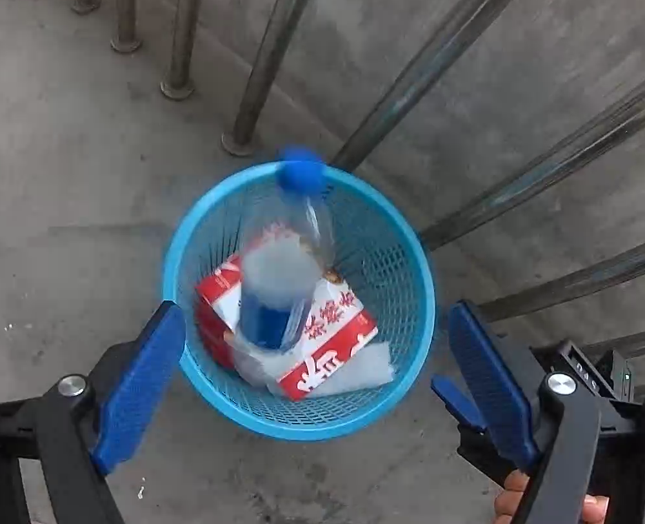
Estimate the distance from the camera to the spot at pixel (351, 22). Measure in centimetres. ~45.2 centimetres
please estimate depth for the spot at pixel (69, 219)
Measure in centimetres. ~47.6 centimetres
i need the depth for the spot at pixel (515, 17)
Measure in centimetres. ~32.7 centimetres
